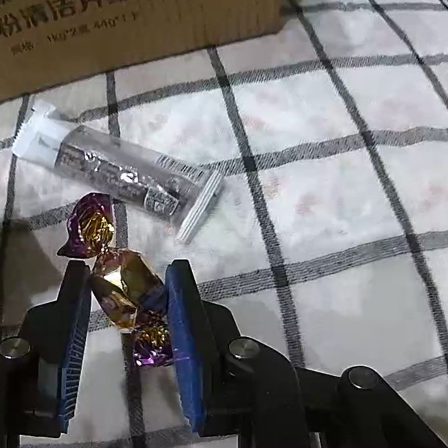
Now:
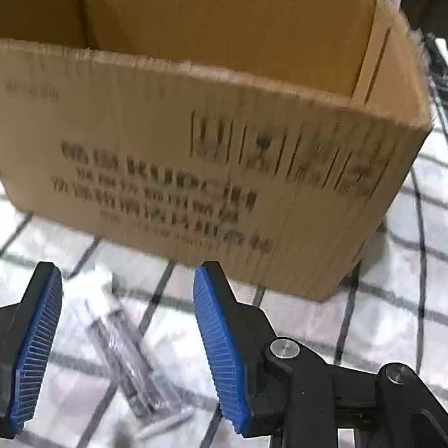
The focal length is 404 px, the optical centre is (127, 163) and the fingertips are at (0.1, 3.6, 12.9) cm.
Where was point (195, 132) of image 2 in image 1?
out of view
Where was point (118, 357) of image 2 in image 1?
[105, 165]
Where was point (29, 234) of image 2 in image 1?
out of view
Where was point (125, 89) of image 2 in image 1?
out of view
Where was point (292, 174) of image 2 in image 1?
out of view
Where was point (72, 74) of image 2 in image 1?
out of view
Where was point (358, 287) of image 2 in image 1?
[302, 10]
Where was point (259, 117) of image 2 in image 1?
out of view
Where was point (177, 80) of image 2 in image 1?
out of view
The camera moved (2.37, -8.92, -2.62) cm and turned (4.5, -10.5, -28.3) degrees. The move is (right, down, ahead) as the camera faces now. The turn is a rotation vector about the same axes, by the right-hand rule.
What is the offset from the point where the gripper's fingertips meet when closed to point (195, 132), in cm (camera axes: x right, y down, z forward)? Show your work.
In image 1: out of view, so can't triangulate
Depth by eye: about 16.3 cm
Right of the camera = (x - centre x) * depth / focal length = (195 - 127) * 16.3 / 404 = 2.7 cm
Down from the camera = (y - centre y) * depth / focal length = (132 - 163) * 16.3 / 404 = -1.3 cm
From the fingertips = (right, down, depth) - fingertips = (2.7, -1.3, 16.3) - (0.1, 3.6, 12.9) = (2.6, -4.9, 3.4) cm
If I closed now, would that point be between the fingertips? no
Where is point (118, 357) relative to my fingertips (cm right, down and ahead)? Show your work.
In image 1: (105, 165)
Lens distortion: too large to triangulate
Depth by eye: about 20.5 cm
Right of the camera: about -0.5 cm
Down from the camera: about 10.7 cm
From the fingertips = (right, down, depth) - fingertips = (-0.5, 10.7, 20.5) - (0.1, 3.6, 12.9) = (-0.6, 7.1, 7.6) cm
If I closed now, would that point be between the fingertips? no
